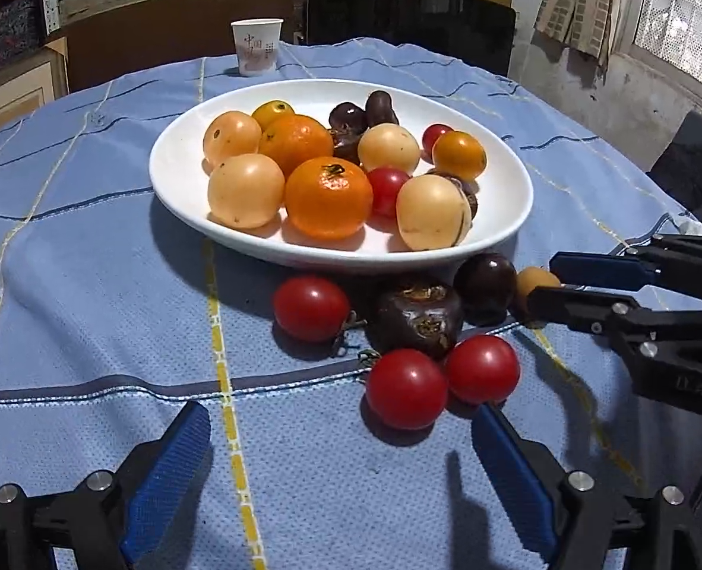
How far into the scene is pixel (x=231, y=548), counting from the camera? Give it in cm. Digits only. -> 9.5
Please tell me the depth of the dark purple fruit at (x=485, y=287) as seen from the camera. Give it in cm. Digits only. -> 16.6
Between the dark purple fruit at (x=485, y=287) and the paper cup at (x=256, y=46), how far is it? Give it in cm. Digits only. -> 45.1
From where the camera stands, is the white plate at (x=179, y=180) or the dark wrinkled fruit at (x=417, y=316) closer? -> dark wrinkled fruit
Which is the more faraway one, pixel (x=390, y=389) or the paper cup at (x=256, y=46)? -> paper cup at (x=256, y=46)
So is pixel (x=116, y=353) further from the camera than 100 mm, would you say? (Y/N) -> Y.
